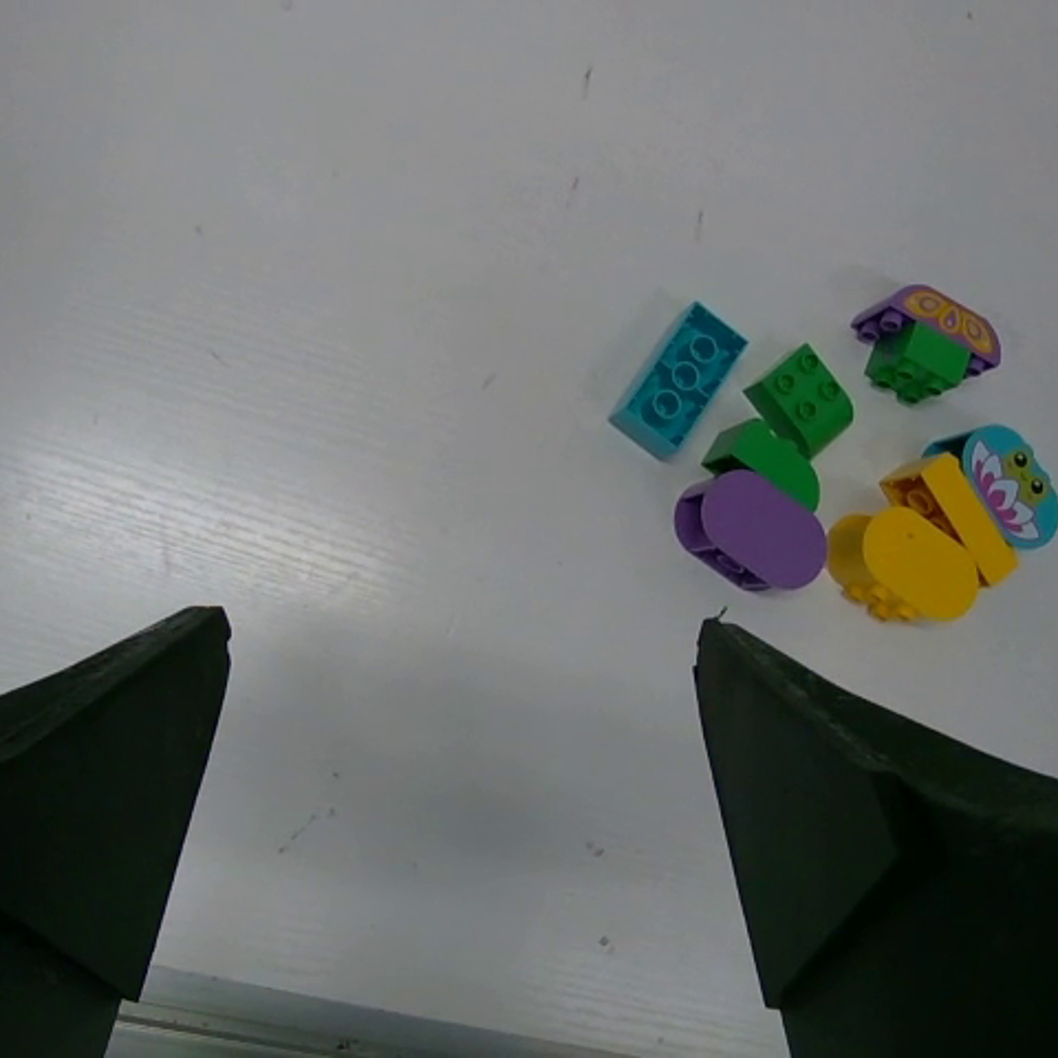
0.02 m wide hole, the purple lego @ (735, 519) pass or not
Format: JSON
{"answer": false}
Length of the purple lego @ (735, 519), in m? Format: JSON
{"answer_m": 0.07}
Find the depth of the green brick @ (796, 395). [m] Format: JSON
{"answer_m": 0.40}
